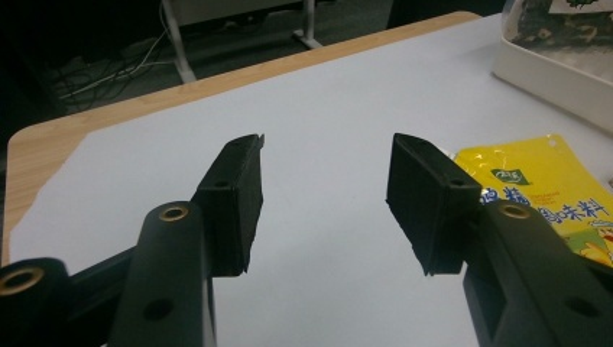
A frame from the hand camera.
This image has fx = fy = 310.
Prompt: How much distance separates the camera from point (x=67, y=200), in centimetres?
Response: ~27.5 centimetres.

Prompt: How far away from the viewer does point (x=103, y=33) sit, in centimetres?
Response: ~173.5 centimetres.

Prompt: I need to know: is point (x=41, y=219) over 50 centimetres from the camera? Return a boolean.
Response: False

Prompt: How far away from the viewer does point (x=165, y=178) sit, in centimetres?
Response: ~29.4 centimetres.

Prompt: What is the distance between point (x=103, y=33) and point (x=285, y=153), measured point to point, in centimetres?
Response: ~195.3 centimetres.

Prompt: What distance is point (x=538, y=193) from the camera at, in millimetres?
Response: ~279 millimetres.

